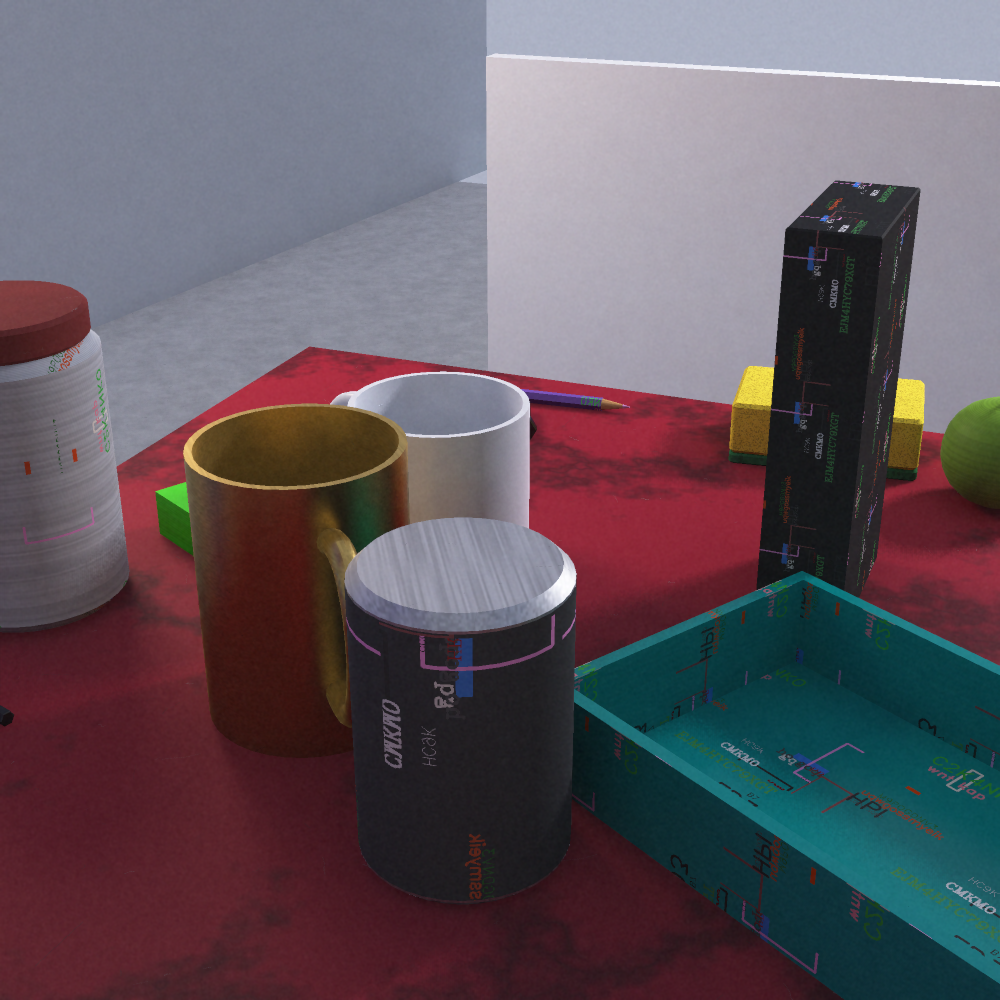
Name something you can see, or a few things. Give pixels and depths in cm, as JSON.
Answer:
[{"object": "mug", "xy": [287, 563], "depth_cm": 52.2}]

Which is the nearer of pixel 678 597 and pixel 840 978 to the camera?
pixel 840 978

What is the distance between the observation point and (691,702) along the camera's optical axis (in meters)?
0.58

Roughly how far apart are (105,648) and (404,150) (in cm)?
481.7

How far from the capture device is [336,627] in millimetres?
537

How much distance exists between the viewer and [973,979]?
398 mm

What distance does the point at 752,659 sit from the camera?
594 mm

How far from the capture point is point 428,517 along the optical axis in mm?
657

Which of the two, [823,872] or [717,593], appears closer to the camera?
[823,872]

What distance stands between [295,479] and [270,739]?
0.351 feet

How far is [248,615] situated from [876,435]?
282 millimetres

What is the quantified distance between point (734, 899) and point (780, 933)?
2.0cm

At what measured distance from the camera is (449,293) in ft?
14.15

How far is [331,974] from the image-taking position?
45.3 cm

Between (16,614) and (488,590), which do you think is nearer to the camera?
(488,590)

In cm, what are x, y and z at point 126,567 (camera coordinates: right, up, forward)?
(-17.2, -3.1, 67.4)

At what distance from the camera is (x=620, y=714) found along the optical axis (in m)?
0.55

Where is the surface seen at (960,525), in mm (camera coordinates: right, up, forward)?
(233, -13, 739)
